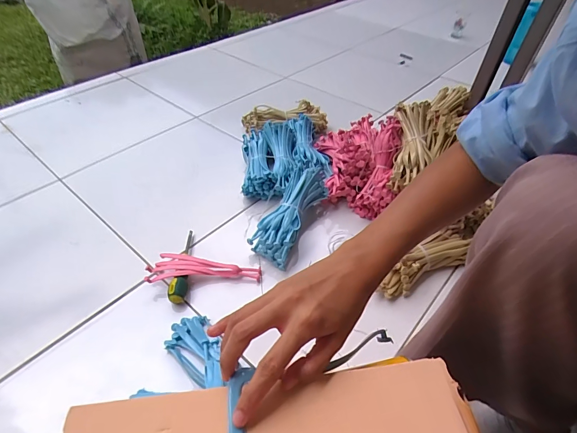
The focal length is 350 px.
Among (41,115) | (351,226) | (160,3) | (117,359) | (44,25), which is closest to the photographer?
(117,359)

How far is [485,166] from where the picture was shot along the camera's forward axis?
33.3cm

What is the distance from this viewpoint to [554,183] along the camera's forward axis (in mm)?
219

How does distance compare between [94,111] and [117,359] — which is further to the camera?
[94,111]

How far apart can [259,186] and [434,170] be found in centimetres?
41.8

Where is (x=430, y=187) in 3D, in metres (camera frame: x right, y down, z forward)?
(0.138, -0.029, 0.338)

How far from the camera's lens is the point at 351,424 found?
24.1cm

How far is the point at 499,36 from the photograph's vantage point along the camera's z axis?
0.76 m

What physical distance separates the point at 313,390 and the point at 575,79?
0.27 metres

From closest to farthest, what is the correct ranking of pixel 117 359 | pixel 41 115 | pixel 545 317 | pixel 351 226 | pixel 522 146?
pixel 545 317 → pixel 522 146 → pixel 117 359 → pixel 351 226 → pixel 41 115

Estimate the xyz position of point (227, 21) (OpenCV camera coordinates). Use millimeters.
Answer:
(-385, -1239, 2219)

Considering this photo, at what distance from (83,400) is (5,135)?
793 millimetres

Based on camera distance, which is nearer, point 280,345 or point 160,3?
point 280,345

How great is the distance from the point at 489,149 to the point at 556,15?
2.047ft

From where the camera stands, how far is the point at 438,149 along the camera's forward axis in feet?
2.09

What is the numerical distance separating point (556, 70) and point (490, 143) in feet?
0.32

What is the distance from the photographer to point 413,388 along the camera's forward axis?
25.3cm

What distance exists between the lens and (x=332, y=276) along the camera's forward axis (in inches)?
11.36

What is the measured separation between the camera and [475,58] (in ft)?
4.32

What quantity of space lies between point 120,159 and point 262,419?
0.86m

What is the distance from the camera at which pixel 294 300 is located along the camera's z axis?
0.26 m

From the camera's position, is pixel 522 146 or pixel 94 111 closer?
pixel 522 146

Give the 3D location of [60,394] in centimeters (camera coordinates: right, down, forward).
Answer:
(-29.9, 23.3, 45.6)
